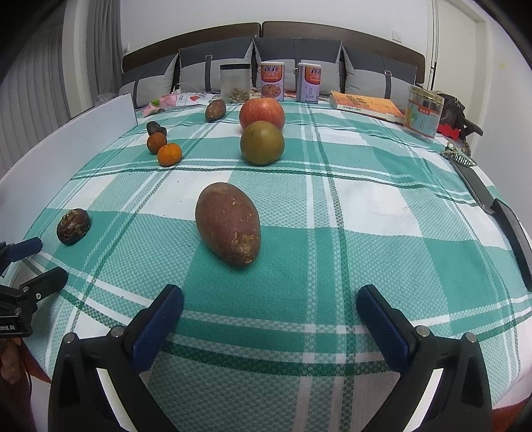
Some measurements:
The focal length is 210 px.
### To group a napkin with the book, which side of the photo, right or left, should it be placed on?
Right

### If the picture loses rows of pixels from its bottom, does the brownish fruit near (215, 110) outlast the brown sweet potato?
Yes

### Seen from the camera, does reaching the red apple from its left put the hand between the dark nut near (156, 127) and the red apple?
Yes

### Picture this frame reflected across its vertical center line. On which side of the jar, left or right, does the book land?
Left

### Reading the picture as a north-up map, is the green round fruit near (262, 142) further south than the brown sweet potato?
No

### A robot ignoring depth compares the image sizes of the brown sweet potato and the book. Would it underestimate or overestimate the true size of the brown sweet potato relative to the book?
Overestimate

